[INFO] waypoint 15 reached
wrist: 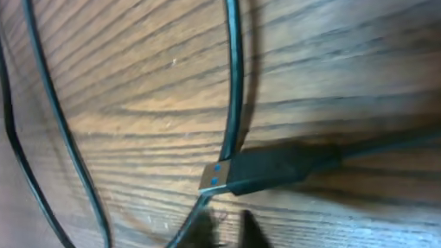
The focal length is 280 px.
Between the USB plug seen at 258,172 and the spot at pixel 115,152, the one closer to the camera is the USB plug seen at 258,172.
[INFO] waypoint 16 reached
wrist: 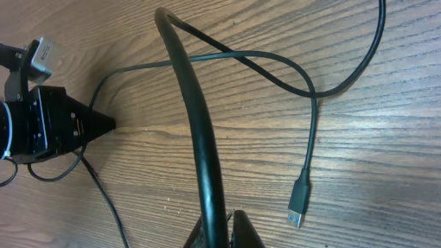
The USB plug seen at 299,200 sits 23.8 centimeters from the camera.
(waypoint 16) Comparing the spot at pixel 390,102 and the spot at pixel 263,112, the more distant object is the spot at pixel 263,112.
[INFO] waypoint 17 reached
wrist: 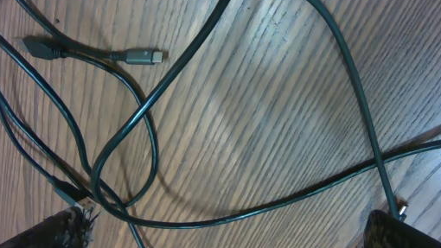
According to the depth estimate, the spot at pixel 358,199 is 19.3 centimeters from the camera.
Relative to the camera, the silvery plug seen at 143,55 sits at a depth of 19.7 centimeters.
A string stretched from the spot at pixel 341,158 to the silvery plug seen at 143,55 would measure 15.4 centimeters.
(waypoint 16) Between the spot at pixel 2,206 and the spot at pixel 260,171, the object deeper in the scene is the spot at pixel 2,206.
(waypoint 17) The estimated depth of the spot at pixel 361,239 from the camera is 20.2 centimeters.
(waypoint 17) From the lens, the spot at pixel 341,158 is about 18.7 centimeters away.
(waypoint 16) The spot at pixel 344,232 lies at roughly 22.0 centimeters from the camera.
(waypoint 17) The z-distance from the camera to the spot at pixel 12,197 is 31.0 centimeters.
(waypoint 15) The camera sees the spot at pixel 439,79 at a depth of 6.9 centimeters.
